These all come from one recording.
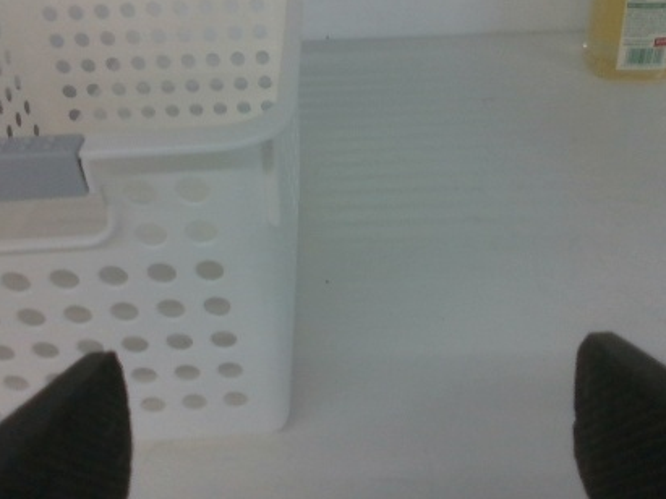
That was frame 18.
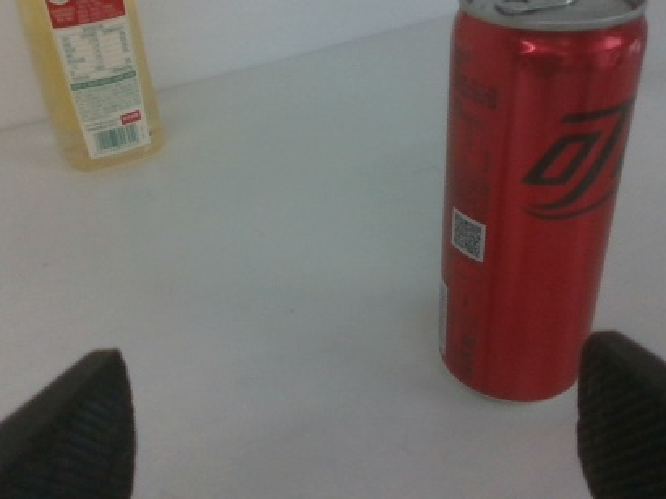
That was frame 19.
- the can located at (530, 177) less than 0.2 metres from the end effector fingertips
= yep
